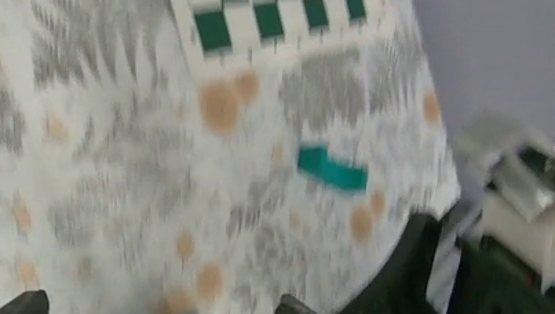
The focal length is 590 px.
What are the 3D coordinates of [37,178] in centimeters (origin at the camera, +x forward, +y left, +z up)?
(35.2, 14.9, -1.2)

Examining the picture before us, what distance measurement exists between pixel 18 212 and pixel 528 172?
269 mm

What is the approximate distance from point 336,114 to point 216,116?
0.556ft

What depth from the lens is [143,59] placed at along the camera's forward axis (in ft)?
1.421

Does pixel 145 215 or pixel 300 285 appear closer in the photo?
pixel 145 215

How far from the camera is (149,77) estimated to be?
1.428 ft

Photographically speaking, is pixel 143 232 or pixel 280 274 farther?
pixel 280 274

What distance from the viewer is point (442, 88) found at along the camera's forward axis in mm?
805

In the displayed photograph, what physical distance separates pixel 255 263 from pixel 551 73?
17.07 inches

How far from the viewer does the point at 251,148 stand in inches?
20.15

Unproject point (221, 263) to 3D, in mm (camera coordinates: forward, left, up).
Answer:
(466, 45, -85)

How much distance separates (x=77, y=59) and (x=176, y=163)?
0.348ft

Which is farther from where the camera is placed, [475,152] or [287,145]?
[287,145]

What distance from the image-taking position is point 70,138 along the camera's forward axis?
1.233 ft

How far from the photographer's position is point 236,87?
507 millimetres

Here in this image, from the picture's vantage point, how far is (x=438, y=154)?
2.545 feet

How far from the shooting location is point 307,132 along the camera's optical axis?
57.6 cm

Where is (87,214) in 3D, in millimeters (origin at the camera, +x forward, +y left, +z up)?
(377, 125, -37)

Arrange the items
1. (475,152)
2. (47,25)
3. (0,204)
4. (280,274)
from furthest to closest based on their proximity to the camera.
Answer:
(280,274)
(47,25)
(0,204)
(475,152)

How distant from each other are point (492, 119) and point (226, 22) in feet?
0.882

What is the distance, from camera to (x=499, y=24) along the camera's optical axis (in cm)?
74.6

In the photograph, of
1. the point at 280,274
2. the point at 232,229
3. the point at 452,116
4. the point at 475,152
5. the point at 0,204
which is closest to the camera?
the point at 475,152

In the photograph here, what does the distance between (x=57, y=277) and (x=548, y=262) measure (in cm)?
26.7
